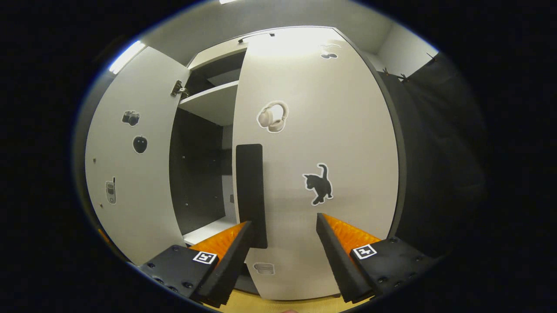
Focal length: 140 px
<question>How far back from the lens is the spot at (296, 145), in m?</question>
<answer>0.179</answer>
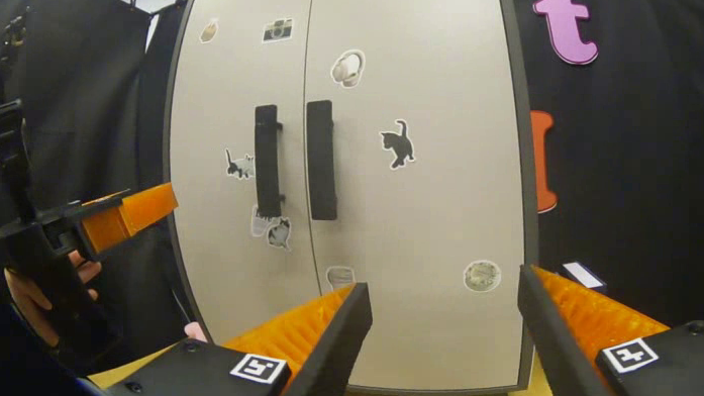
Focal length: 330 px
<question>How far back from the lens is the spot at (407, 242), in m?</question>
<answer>0.352</answer>
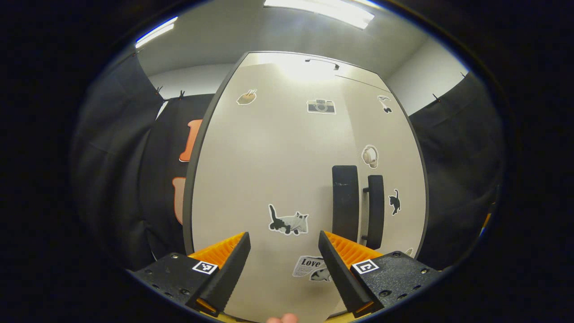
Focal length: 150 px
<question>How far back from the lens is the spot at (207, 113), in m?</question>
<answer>0.242</answer>
